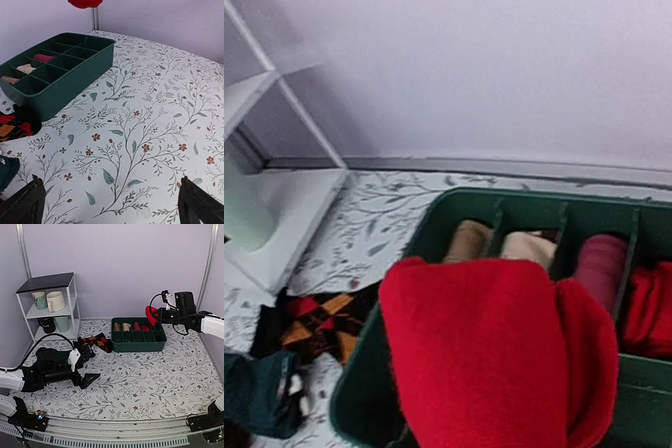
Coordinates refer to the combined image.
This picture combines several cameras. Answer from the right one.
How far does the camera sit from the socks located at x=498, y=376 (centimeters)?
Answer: ~7.7 centimeters
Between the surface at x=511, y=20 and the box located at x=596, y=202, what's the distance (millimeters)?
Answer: ~187 millimeters
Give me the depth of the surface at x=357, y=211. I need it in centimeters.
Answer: ~58.9 centimeters
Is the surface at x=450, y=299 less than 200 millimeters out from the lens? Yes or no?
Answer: Yes
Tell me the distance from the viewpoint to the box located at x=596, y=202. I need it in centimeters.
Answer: ~33.8 centimeters
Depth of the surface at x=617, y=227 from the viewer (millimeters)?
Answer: ~342 millimeters
